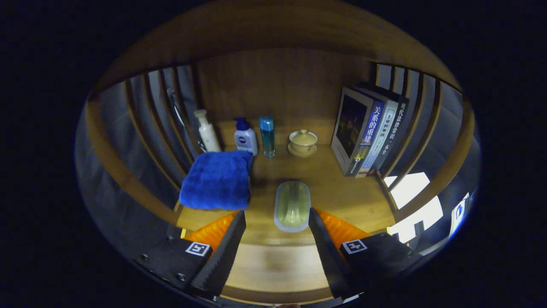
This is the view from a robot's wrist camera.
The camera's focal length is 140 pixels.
Q1. Checking: how far is the spot at 306,98 from my camera right now?
A1. Looks like 37.9 cm.

Q2. What distance is the spot at 218,59 from the camera at?
A2. Roughly 28.6 cm.

Q3. The spot at 384,139 is how far from the camera?
A3. About 24.6 cm from the camera.

